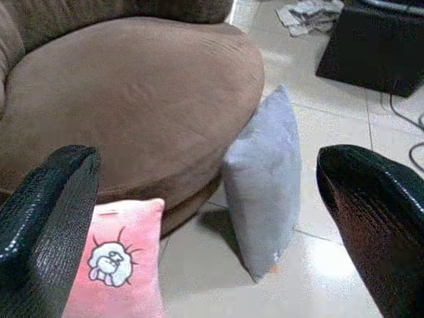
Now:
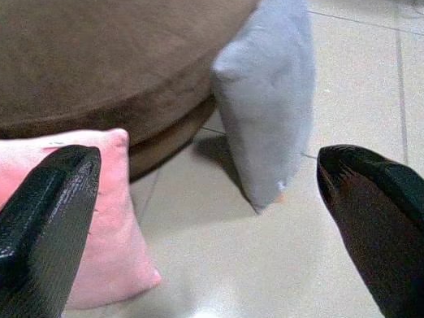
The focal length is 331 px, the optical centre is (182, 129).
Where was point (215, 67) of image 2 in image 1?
[227, 158]
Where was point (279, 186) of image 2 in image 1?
[274, 257]
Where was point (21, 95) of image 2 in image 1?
hidden
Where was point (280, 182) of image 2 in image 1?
[275, 254]
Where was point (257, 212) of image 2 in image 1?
[255, 281]
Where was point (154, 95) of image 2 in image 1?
[178, 177]
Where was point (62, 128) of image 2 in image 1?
[109, 202]
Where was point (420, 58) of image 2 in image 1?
[388, 149]
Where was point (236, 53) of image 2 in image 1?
[243, 149]
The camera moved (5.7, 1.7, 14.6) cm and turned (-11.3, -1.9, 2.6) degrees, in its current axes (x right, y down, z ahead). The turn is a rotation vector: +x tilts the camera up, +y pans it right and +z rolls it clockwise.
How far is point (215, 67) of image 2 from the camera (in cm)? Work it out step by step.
Match in image 1: (227, 158)
Lens distortion: small
With the camera's turn undone = (227, 158) rotated by (11.3, 1.9, -2.6) degrees = (238, 90)
Disparity in x = 238 − 215 = 23 px
Pixels from centre = 238 − 182 = 56 px
Depth = (focal length × move right − pixels from centre × move ahead) / disparity = (331 × 5.7 − 56 × 14.6) / 23 = (1886.7 − 817.6) / 23 = 1069.1 / 23 = 46.5 cm
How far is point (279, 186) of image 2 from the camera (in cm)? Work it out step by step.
Match in image 1: (274, 257)
Lens distortion: small
With the camera's turn undone = (274, 257) rotated by (11.3, 1.9, -2.6) degrees = (285, 183)
Disparity in x = 285 − 279 = 6 px, too small to triangulate
Depth by eye ≈ 67.5 cm
